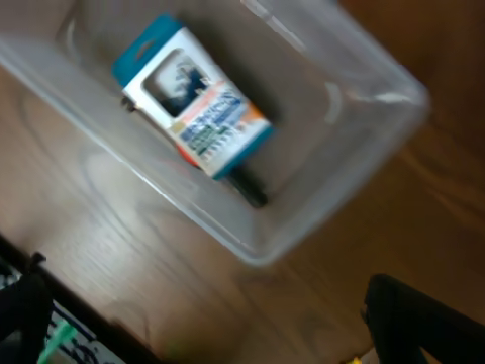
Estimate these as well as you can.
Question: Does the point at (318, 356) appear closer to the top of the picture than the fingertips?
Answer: No.

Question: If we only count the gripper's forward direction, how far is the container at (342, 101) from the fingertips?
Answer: 26 cm.

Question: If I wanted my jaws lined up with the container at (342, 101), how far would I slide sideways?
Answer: 14 cm right.

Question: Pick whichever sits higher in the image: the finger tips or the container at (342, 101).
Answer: The container at (342, 101).

